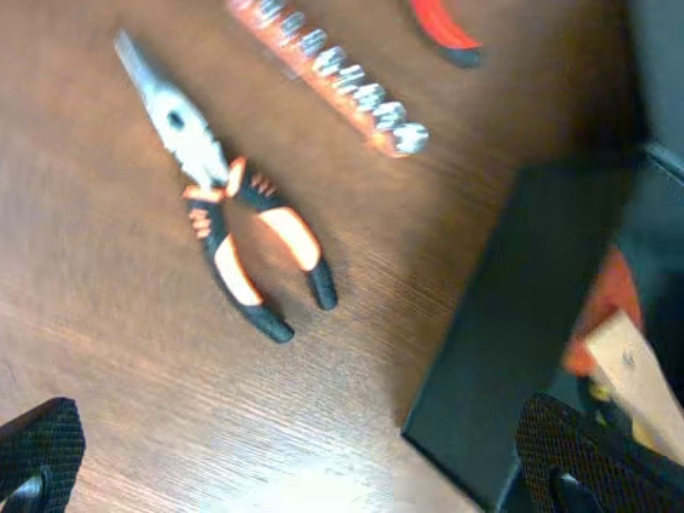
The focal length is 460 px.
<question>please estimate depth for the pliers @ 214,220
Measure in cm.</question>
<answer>About 21.7 cm.</answer>
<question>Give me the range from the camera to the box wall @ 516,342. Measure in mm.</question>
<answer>About 238 mm.</answer>
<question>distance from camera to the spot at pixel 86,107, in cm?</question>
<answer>About 20.6 cm.</answer>
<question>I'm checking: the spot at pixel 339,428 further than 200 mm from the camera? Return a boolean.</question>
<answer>True</answer>
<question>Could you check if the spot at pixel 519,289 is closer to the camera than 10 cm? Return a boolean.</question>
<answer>False</answer>
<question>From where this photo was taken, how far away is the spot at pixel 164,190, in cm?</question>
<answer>About 22.2 cm.</answer>
